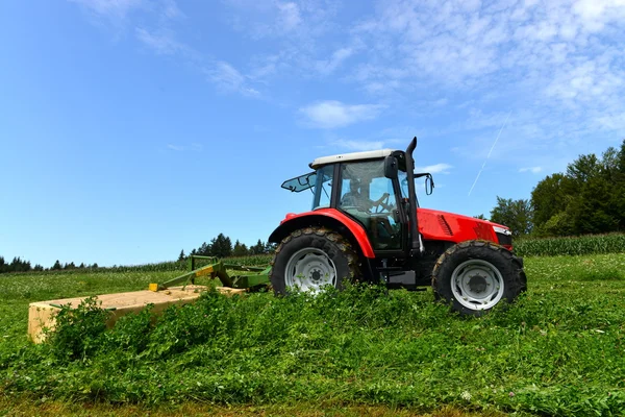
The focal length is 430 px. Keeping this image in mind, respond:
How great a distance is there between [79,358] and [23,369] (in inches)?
20.3

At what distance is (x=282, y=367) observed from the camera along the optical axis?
3.93 metres

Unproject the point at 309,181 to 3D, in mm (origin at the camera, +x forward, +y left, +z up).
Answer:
(7426, 45, 462)

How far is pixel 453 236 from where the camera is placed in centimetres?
629

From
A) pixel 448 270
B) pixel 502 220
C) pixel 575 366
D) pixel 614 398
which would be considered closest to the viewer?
pixel 614 398

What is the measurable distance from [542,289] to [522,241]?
850 inches

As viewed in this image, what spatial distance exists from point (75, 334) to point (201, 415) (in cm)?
231

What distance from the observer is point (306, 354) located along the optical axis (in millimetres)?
4230

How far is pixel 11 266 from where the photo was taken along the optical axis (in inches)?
2163

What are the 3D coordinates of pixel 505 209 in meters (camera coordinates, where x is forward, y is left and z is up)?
(73.31, -33.14, -0.09)

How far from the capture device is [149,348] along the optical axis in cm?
461

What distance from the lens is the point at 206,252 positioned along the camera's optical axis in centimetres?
3309

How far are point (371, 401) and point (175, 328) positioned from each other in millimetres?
2387

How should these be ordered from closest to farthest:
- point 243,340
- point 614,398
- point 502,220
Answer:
point 614,398 < point 243,340 < point 502,220

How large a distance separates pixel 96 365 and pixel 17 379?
25.8 inches

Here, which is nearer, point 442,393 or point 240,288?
point 442,393

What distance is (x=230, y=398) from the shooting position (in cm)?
354

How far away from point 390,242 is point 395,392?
3028 millimetres

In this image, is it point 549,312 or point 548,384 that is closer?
point 548,384

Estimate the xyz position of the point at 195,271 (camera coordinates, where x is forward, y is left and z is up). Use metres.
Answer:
(6.97, 1.91, -1.03)

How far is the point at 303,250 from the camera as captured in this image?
243 inches

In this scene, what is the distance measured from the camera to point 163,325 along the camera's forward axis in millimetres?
4836

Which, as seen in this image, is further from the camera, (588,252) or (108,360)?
(588,252)
